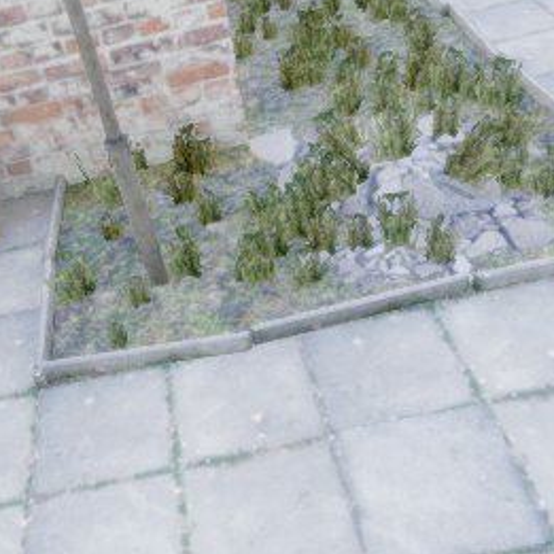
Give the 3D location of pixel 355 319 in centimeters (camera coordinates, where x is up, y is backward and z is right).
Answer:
(-34, -512, 57)

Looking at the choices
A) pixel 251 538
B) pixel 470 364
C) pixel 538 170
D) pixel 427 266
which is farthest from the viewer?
pixel 538 170

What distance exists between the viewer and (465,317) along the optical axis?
16.5 ft

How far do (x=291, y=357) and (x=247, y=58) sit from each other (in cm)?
545

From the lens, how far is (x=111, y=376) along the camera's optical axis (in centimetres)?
497

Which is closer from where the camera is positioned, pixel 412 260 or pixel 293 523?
pixel 293 523

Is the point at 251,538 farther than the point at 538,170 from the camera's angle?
No

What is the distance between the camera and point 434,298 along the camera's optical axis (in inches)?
204

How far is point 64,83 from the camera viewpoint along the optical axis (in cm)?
667

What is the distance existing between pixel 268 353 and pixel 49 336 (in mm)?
1795

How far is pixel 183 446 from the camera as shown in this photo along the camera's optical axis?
4380mm

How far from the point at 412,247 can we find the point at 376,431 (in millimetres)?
1854

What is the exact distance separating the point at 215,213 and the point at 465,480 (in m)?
3.39

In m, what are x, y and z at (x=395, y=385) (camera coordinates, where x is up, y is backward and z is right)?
(-0.75, -4.59, 0.78)

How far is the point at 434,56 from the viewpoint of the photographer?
25.6 ft

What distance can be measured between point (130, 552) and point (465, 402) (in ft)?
7.57

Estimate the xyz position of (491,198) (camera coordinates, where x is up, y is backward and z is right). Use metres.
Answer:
(0.62, -6.06, 1.78)

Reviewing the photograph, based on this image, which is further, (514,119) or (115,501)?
(514,119)

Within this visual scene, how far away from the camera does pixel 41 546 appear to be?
12.8 feet

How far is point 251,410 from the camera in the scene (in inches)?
179

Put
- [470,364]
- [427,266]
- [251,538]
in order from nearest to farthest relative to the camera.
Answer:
[251,538] < [470,364] < [427,266]

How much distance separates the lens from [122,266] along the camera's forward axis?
6029 millimetres

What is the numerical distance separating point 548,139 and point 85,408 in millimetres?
4839
